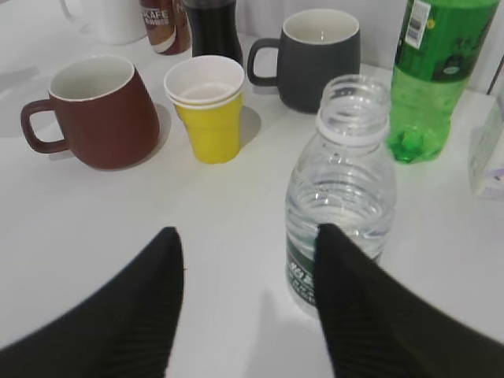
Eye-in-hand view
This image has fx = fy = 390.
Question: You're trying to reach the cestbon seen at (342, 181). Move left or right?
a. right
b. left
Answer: a

